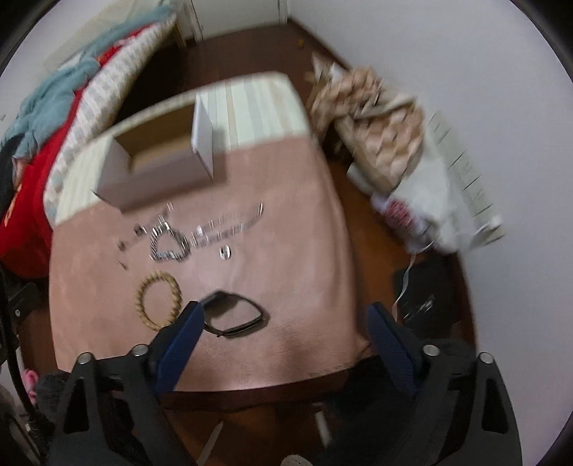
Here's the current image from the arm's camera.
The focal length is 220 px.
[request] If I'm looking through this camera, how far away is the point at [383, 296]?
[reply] 66.2 cm
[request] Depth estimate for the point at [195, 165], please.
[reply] 25.4 cm
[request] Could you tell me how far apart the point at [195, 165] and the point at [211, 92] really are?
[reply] 24.2 cm
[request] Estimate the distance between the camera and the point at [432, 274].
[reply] 65.1 cm
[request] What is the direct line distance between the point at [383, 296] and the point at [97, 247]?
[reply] 76.7 cm
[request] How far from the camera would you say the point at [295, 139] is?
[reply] 30.9 cm
